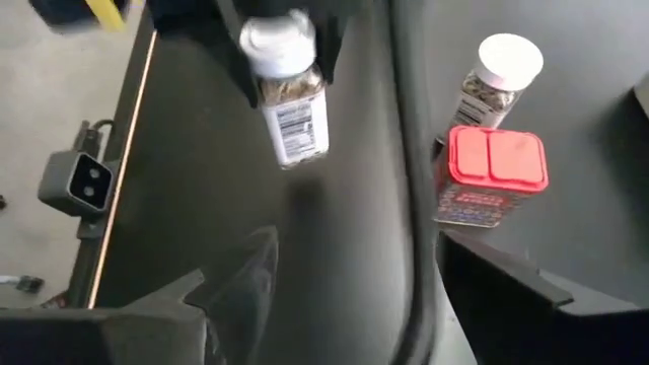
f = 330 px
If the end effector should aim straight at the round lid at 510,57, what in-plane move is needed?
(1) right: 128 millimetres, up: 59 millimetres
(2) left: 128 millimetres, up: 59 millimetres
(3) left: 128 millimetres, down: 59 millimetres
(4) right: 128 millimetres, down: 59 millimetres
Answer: (1)
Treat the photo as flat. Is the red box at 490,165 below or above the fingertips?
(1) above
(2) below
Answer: (1)
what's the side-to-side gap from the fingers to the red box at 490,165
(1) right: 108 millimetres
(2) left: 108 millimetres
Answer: (1)
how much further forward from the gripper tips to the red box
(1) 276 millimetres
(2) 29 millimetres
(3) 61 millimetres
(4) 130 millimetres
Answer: (4)
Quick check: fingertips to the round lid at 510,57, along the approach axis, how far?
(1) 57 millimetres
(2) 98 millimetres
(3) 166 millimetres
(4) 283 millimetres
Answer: (3)
